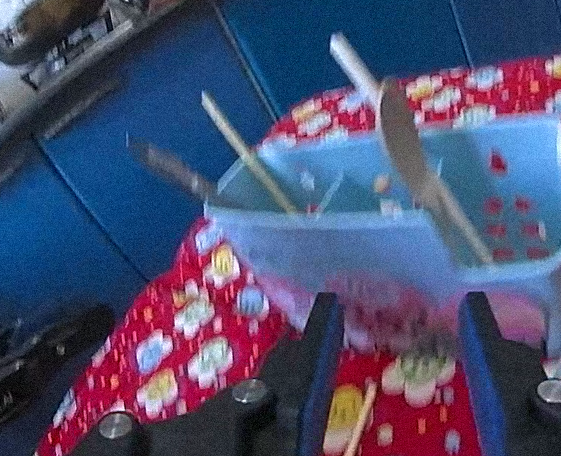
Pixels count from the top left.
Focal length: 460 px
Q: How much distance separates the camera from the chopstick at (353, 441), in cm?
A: Along the camera's viewing axis, the chopstick at (353, 441) is 22.6 centimeters out.
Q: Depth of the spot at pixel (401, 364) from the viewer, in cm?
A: The spot at pixel (401, 364) appears at a camera distance of 25.0 centimeters.
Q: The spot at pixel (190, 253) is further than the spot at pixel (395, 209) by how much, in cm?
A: From the viewpoint, the spot at pixel (190, 253) is farther than the spot at pixel (395, 209) by approximately 19.6 centimeters.
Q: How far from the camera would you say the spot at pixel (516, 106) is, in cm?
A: The spot at pixel (516, 106) lies at roughly 36.5 centimeters from the camera.
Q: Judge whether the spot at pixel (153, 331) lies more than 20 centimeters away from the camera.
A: yep
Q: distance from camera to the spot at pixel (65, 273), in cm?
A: The camera is separated from the spot at pixel (65, 273) by 80.0 centimeters.
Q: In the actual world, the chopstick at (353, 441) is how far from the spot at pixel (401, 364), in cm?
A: A straight line from the chopstick at (353, 441) to the spot at pixel (401, 364) would be 5.4 centimeters long.
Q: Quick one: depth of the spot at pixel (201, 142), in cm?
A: Seen from the camera, the spot at pixel (201, 142) lies at a depth of 80.7 centimeters.
